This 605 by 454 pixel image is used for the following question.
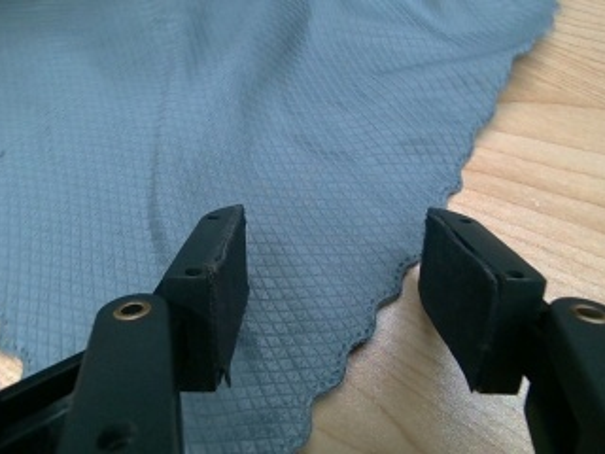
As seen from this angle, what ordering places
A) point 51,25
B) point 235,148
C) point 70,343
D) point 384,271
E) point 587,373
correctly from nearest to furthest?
point 587,373 → point 70,343 → point 384,271 → point 235,148 → point 51,25

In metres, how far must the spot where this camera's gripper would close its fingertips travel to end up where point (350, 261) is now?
0.006

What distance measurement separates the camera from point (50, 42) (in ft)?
0.515

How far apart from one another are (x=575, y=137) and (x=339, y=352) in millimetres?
108

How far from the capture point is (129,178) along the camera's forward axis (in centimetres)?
12.6

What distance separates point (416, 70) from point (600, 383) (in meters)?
0.127

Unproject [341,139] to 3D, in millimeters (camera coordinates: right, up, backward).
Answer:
(13, 29, -134)

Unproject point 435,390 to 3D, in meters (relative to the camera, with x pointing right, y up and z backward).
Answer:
(0.031, -0.038, -0.096)

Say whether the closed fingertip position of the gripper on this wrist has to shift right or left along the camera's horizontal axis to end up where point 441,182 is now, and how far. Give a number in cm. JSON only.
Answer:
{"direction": "right", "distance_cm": 3.4}

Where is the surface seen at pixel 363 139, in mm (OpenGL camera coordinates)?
(20, 29, -135)

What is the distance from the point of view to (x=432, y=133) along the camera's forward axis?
13.6 cm

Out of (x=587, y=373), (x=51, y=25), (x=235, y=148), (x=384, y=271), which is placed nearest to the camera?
(x=587, y=373)

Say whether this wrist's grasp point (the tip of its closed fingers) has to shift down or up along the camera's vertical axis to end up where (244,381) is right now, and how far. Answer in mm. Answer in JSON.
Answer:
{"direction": "down", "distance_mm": 30}

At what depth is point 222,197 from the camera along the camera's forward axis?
123 mm

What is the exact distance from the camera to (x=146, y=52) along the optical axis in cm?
15.4

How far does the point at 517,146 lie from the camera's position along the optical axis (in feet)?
0.438

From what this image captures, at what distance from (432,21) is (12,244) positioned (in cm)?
16.9

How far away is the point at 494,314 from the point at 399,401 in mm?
39

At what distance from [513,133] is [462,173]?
0.087ft

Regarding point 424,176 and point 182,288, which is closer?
point 182,288

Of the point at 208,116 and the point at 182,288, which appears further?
the point at 208,116

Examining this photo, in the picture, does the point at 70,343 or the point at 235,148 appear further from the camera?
the point at 235,148

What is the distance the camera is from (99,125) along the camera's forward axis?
0.449 ft

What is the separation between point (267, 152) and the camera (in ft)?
0.431

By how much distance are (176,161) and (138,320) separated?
0.077 meters

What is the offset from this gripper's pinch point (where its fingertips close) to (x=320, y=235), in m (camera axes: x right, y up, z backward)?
(-0.004, 0.004, -0.004)

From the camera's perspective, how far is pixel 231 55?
6.09 inches
